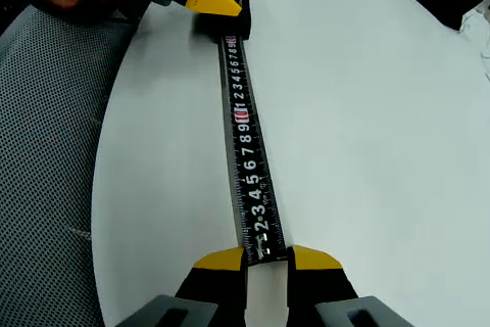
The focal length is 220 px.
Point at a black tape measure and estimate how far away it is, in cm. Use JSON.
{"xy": [252, 192], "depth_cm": 12.5}
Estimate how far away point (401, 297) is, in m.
0.100
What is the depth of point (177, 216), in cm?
13.0
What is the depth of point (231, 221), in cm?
12.9
